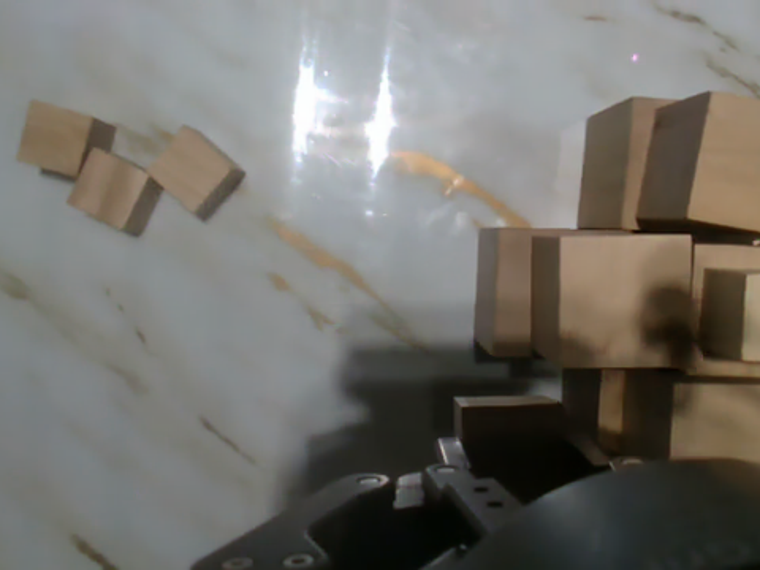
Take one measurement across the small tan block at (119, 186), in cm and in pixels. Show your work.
True size ≈ 3.0 cm
Opposite edges: (102, 220), (131, 163)
Size in pixels = √((131 − 102)² + (220 − 163)²) = 64 px
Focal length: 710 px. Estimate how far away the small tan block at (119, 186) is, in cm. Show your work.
Depth = focal length × true size ÷ size in pixels = 710 × 3.0 ÷ 64 = 33.3 cm
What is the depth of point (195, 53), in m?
0.36
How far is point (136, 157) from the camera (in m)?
0.36
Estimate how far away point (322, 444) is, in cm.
38.0
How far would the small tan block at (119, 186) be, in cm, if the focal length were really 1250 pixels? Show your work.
Depth = focal length × true size ÷ size in pixels = 1250 × 3.0 ÷ 64 = 58.6 cm
